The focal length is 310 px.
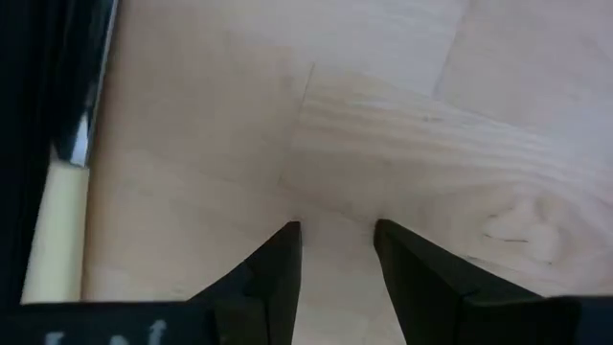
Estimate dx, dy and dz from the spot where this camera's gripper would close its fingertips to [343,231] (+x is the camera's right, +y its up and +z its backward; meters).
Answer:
(0.002, 0.000, 0.004)

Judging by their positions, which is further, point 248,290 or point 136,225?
point 136,225

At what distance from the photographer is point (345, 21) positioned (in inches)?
3.68

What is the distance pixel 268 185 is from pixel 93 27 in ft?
0.237

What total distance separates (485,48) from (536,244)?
0.069 meters

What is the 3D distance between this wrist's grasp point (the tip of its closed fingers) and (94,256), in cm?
9.0

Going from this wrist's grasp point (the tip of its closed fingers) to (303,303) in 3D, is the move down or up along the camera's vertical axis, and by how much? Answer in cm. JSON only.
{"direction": "down", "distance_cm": 2.7}

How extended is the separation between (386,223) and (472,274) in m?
0.038

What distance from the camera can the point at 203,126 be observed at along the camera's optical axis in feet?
0.329

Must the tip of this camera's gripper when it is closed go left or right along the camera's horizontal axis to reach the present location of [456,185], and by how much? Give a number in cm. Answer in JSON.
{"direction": "right", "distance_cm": 3.9}

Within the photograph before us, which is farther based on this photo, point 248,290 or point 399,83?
point 399,83

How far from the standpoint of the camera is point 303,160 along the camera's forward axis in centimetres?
10.1

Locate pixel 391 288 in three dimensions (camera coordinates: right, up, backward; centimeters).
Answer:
(2.5, -3.4, -9.3)

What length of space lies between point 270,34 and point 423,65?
48mm

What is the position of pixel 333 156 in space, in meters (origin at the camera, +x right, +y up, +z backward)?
(0.008, 0.006, -0.101)

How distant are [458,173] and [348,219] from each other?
0.130ft

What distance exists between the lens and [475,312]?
0.054 meters

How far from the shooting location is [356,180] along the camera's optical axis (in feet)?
0.338

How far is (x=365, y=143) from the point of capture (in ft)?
0.330

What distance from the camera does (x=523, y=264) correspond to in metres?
0.108

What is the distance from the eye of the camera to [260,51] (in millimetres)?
95

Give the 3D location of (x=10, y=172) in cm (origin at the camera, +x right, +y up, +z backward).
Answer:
(-10.3, 0.1, -10.6)

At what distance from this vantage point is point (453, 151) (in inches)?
3.98

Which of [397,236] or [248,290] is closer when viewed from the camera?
[248,290]

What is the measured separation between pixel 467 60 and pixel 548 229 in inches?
2.51
